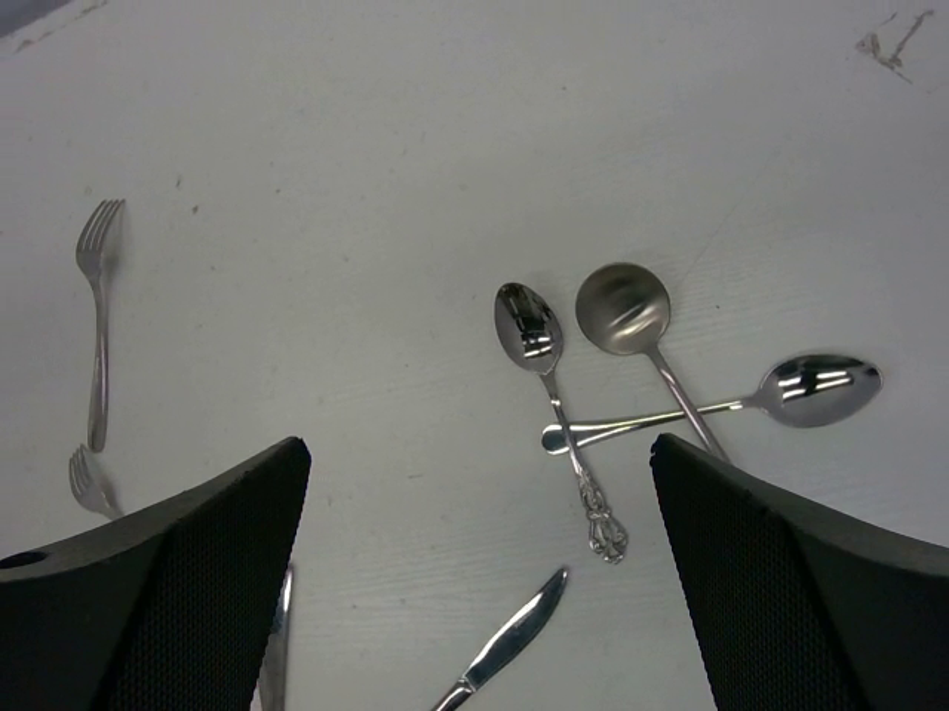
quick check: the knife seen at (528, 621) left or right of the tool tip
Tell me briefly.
Right!
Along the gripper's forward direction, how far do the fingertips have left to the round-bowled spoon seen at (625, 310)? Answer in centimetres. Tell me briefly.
13.3cm ahead.
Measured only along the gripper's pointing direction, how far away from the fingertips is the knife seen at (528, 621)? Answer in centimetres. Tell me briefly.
The knife seen at (528, 621): 1.8cm.
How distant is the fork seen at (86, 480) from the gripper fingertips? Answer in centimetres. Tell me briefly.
42.2cm away.
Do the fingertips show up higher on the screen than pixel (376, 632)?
Yes.
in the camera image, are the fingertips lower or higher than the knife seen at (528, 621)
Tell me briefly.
The fingertips are higher in the camera image.
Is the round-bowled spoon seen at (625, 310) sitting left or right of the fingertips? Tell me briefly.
From what I can see, right.
